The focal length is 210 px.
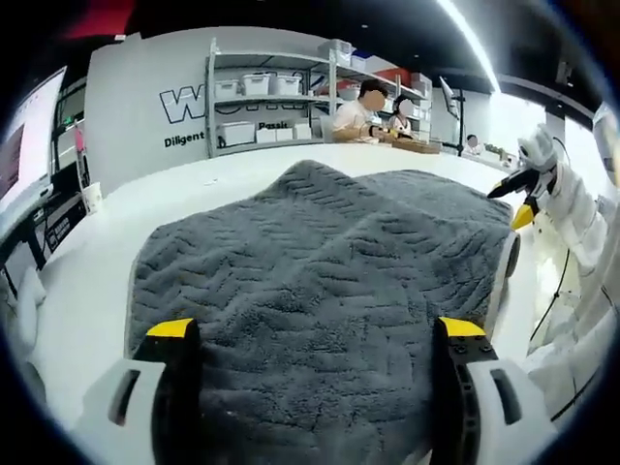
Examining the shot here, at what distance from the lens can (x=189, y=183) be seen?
0.46m

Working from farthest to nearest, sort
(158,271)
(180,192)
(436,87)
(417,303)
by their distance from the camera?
(436,87), (180,192), (158,271), (417,303)

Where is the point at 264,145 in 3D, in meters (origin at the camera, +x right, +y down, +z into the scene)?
(-0.575, -1.007, 2.218)

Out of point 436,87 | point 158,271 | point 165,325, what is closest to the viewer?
point 165,325

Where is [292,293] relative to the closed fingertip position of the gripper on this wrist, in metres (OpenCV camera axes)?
(-0.013, -0.007, 0.016)

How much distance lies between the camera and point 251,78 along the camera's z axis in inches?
64.69

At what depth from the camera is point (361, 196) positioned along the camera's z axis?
0.897ft

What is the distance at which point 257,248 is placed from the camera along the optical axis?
0.19 metres

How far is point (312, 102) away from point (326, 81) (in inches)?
21.86

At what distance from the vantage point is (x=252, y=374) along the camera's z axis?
8.5cm

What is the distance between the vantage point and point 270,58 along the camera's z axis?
1.76m

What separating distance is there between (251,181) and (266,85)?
79.60 inches

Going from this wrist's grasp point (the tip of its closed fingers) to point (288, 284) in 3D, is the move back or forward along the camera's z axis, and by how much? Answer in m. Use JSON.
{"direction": "forward", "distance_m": 0.024}

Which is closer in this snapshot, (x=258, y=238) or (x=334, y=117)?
(x=258, y=238)

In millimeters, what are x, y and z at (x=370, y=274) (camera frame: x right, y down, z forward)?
(45, 34, 156)

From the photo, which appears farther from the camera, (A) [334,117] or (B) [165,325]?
(A) [334,117]

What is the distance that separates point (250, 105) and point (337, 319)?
2.96 metres

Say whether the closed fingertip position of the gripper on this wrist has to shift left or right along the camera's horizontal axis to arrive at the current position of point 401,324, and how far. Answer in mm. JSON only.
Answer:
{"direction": "right", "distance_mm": 58}

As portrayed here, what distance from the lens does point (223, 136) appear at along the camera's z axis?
202.2cm

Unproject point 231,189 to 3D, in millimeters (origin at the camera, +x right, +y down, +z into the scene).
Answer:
(-164, -83, 377)

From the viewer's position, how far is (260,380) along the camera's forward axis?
0.08m

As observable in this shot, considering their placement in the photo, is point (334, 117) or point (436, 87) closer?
point (334, 117)

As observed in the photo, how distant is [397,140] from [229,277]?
1.47 m

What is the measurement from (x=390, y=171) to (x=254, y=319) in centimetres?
48.8

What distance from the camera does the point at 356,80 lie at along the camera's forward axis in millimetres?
2844

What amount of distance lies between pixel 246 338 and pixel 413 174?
1.712 ft

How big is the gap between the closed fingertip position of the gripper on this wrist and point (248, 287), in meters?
0.05
